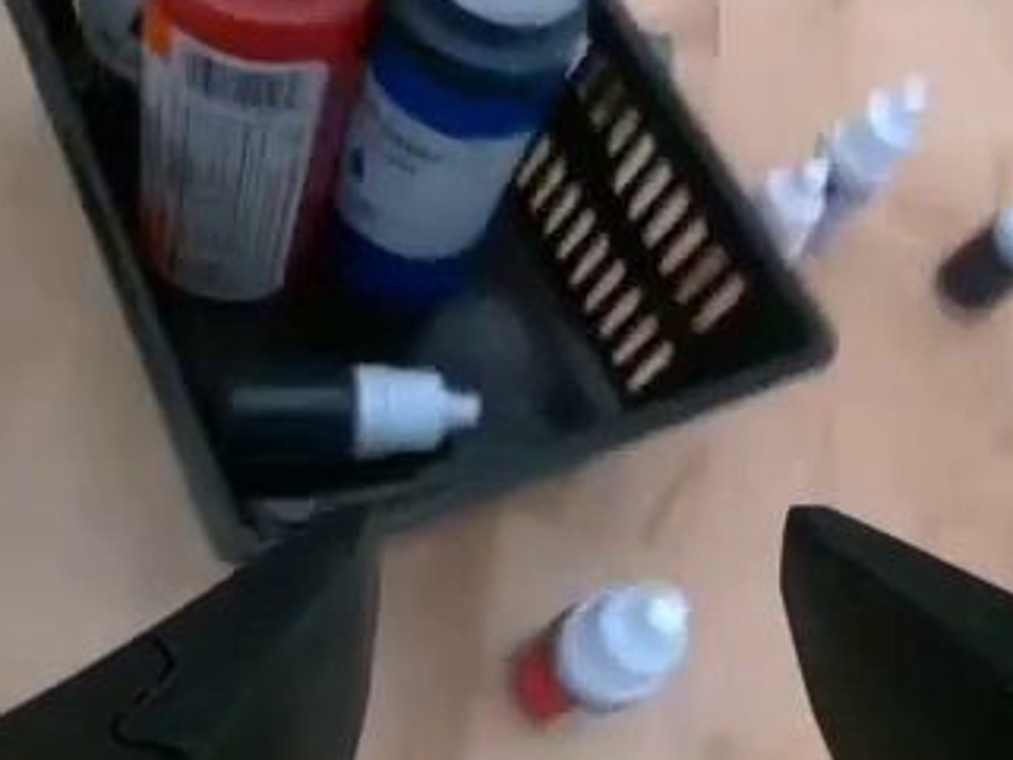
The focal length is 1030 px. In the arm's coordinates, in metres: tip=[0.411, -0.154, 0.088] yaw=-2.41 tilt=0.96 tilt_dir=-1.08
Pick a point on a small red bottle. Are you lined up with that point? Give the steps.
Small red bottle: at (604, 648)
Spot straight below the gripper: (392, 748)
Error right in the image ≈ 0.024 m
Error up in the image ≈ 0.007 m
Image right, in the arm's axes = (cos(yaw), sin(yaw)) = (cos(-2.41), sin(-2.41)) = (-0.744, -0.668)
Image up, in the arm's axes = (-sin(yaw), cos(yaw)) = (0.668, -0.744)
Move = error right × image right + error up × image up = 0.024 × (-0.744, -0.668) + 0.007 × (0.668, -0.744) = (-0.013, -0.021) m
Goal = tip + move = (0.411, -0.154) + (-0.013, -0.021) = (0.398, -0.175) m
Distance to move = √((-0.013)² + (-0.021)²) = 0.025 m
Lined up (within 0.02 m)? 0.025 ≥ 0.02, so no
